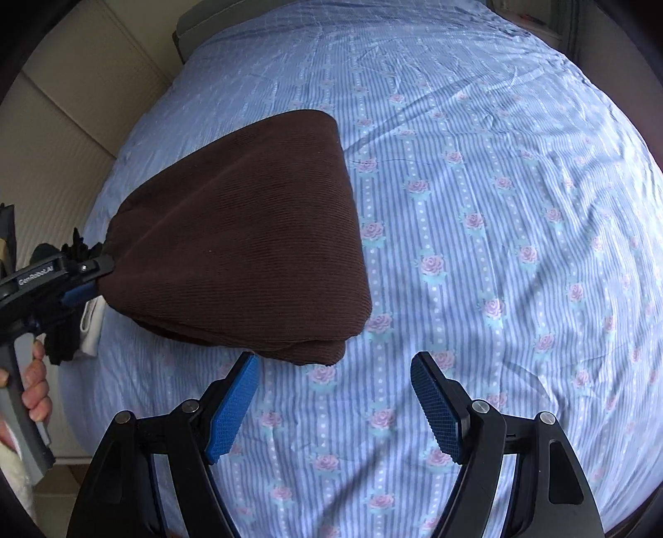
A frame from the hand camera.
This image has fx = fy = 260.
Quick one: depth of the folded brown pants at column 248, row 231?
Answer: It's 0.153 m away.
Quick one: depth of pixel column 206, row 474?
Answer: It's 0.047 m away.
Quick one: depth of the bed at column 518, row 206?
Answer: It's 0.209 m away.
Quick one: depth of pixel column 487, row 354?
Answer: It's 0.183 m away.
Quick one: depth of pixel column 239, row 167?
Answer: It's 0.161 m away.
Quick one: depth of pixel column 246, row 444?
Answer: It's 0.212 m away.
